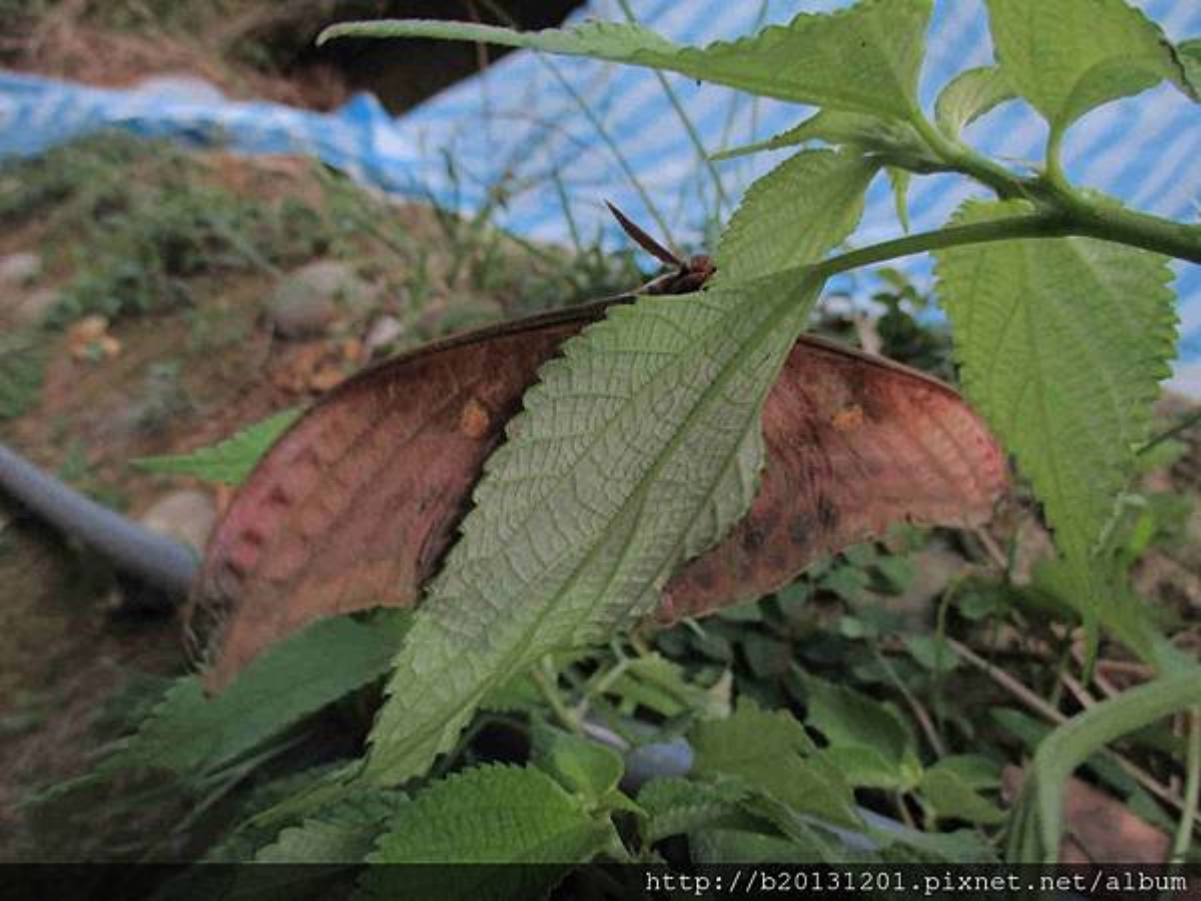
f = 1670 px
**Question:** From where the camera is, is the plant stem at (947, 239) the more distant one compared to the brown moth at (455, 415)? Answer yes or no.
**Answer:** No.

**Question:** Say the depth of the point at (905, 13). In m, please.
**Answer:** I'd estimate 0.213 metres.

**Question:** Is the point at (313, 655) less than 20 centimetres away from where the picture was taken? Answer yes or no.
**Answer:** No.

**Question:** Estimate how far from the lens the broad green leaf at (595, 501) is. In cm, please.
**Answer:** Roughly 23.1 centimetres.

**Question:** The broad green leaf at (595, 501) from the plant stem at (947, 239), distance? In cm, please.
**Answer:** Straight line: 6.0 centimetres.

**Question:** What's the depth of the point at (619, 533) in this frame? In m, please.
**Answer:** I'd say 0.233 metres.

